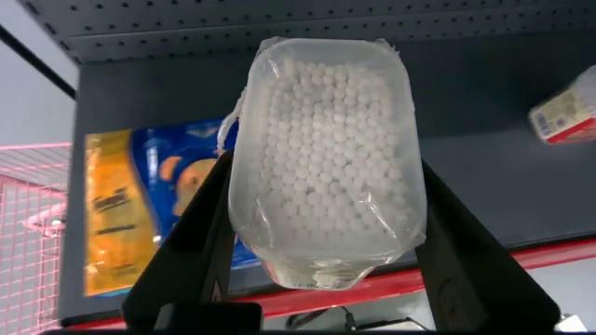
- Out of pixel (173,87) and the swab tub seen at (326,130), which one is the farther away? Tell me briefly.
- pixel (173,87)
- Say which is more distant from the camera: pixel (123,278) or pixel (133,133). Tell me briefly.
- Pixel (133,133).
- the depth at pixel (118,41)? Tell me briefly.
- 13.6 in or so.
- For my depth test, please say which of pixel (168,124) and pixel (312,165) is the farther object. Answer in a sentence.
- Pixel (168,124), it's more distant.
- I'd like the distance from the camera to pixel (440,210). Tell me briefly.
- 3.9 in, roughly.
